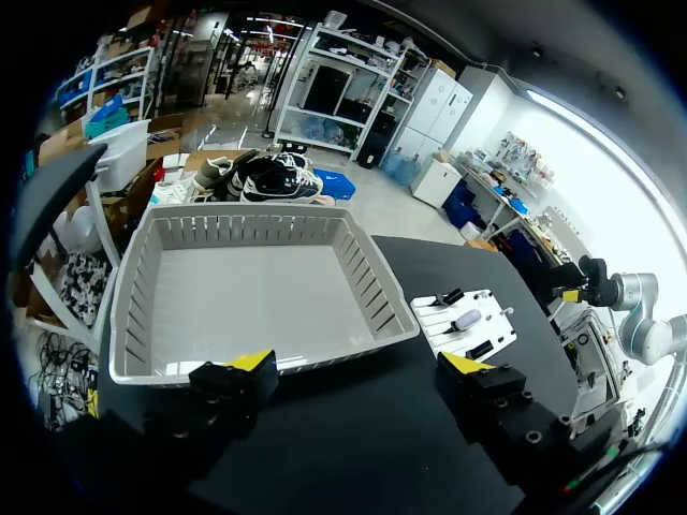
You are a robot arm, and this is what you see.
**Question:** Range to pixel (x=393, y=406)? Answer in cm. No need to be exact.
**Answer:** 26

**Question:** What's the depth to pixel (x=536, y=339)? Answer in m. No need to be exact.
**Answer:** 0.51

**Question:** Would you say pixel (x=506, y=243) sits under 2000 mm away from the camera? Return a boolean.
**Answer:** false

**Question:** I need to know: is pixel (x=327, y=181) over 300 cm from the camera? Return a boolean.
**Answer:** false

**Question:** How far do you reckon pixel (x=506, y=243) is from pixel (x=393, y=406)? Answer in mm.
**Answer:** 2898

